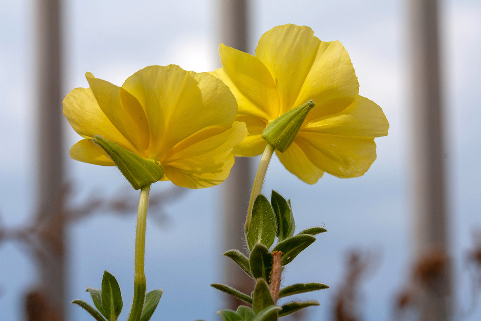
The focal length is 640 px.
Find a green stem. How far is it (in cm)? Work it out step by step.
Pixel: (259, 180)
Edge pixels: (245, 231), (269, 144)
Size in the image = sqrt((269 - 245)^2 + (231 - 144)^2) = 90 px
Real size ≈ 3.0 cm
Depth = focal length * real size / size in the image = 640 * 3.0 / 90 = 21.3 cm
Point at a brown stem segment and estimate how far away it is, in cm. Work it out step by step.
Pixel: (275, 275)
Edge pixels: (274, 303), (277, 250)
Size in the image = sqrt((277 - 274)^2 + (303 - 250)^2) = 53 px
Real size ≈ 1.5 cm
Depth = focal length * real size / size in the image = 640 * 1.5 / 53 = 18.1 cm
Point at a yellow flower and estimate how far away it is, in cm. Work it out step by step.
Pixel: (159, 122)
Edge pixels: (64, 106), (243, 137)
Size in the image = sqrt((243 - 64)^2 + (137 - 106)^2) = 182 px
Real size ≈ 5.8 cm
Depth = focal length * real size / size in the image = 640 * 5.8 / 182 = 20.4 cm
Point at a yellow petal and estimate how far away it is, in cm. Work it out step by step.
Pixel: (288, 59)
Edge pixels: (287, 111), (289, 24)
Size in the image = sqrt((289 - 287)^2 + (111 - 24)^2) = 87 px
Real size ≈ 3.0 cm
Depth = focal length * real size / size in the image = 640 * 3.0 / 87 = 22.1 cm
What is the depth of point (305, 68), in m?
0.220
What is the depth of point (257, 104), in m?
0.230
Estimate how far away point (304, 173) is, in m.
0.253
